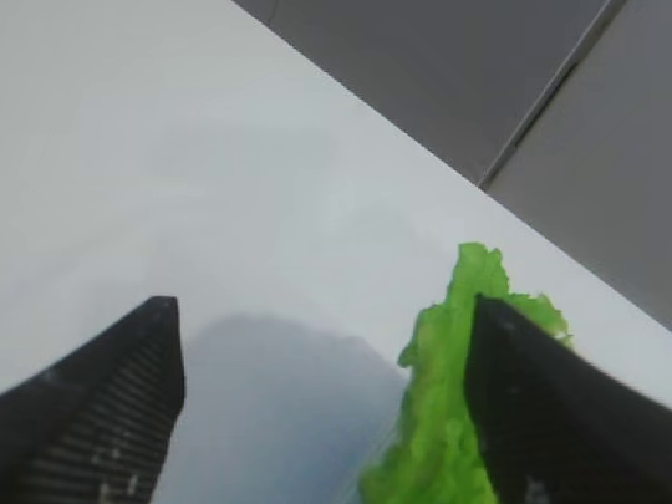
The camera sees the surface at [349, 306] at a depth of 0.285 m.
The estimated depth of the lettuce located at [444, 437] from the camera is 0.145 m.
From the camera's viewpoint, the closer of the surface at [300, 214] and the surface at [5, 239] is the surface at [5, 239].
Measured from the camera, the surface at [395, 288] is 0.300 m away.
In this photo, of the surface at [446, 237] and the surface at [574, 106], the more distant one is the surface at [574, 106].
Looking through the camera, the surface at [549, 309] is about 0.182 m away.
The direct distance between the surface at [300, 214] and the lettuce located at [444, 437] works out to 0.181 m.
